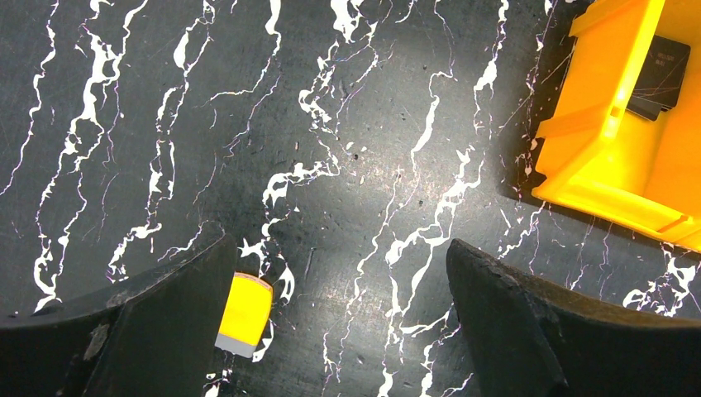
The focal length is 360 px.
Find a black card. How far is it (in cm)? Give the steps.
Pixel: (661, 74)
Edge pixels: (653, 101), (674, 41)
Apparent size = sqrt((674 - 653)^2 + (101 - 41)^2) = 64 px
True size ≈ 5.2 cm
Distance from the camera = focal length * true size / apparent size = 360 * 5.2 / 64 = 29.2 cm
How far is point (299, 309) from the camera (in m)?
0.28
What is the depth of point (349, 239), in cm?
28.3
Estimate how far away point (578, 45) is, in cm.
28.2
